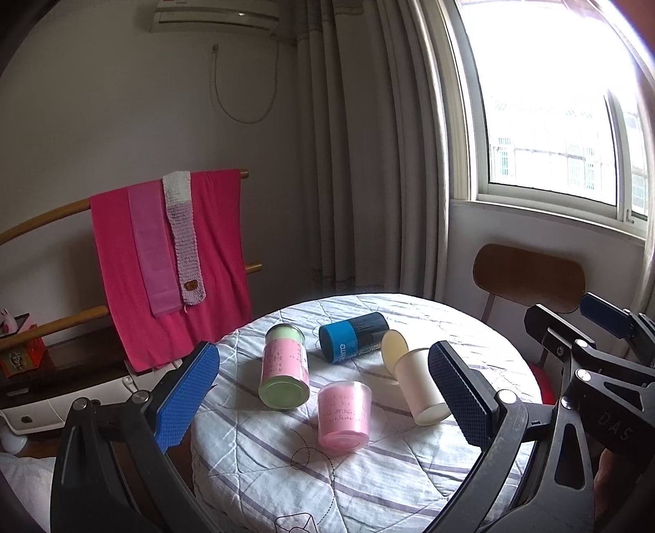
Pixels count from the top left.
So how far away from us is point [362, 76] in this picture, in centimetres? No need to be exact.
93

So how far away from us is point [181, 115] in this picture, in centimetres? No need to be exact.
102

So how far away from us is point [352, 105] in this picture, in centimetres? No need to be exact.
103

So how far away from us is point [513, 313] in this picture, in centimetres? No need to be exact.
74

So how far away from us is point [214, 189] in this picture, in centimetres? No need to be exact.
102

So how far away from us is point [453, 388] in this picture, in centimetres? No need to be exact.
8

